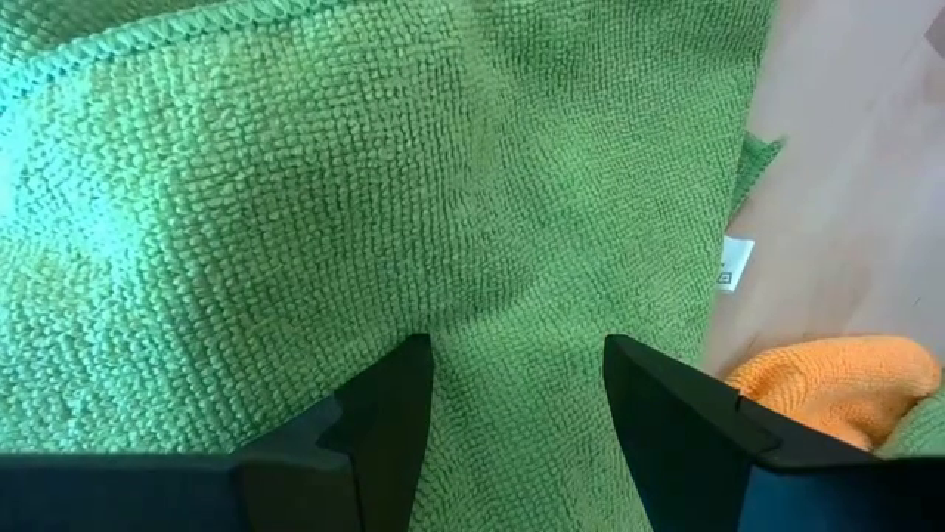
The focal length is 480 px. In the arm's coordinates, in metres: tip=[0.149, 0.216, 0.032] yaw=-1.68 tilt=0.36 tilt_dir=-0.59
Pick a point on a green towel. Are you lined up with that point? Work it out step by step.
Green towel: at (316, 178)
Spot straight below the gripper: (512, 347)
Error right in the image: about -0.041 m
Error up in the image: about 0.037 m
Image right, in the arm's axes = (cos(yaw), sin(yaw)) = (cos(-1.68), sin(-1.68)) = (-0.109, -0.994)
Image up, in the arm's axes = (-sin(yaw), cos(yaw)) = (0.994, -0.109)
Move = error right * image right + error up * image up = -0.041 * (-0.109, -0.994) + 0.037 * (0.994, -0.109) = (0.041, 0.037) m
Goal = tip + move = (0.149, 0.216) + (0.041, 0.037) = (0.190, 0.253) m
Distance to move = sqrt(0.041^2 + 0.037^2) = 0.055 m
Lined up (within 0.02 m)? 0.055 >= 0.02, so no
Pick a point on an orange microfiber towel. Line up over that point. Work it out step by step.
Orange microfiber towel: at (845, 384)
Spot straight below the gripper: (512, 347)
Error right in the image: about 0.133 m
Error up in the image: about -0.024 m
Image right, in the arm's axes = (cos(yaw), sin(yaw)) = (cos(-1.68), sin(-1.68)) = (-0.109, -0.994)
Image up, in the arm's axes = (-sin(yaw), cos(yaw)) = (0.994, -0.109)
Move = error right * image right + error up * image up = 0.133 * (-0.109, -0.994) + (-0.024) * (0.994, -0.109) = (-0.038, -0.130) m
Goal = tip + move = (0.149, 0.216) + (-0.038, -0.130) = (0.111, 0.086) m
Distance to move = sqrt((-0.038)^2 + (-0.130)^2) = 0.135 m
Lined up to begin with (within 0.02 m)? 0.135 >= 0.02, so no
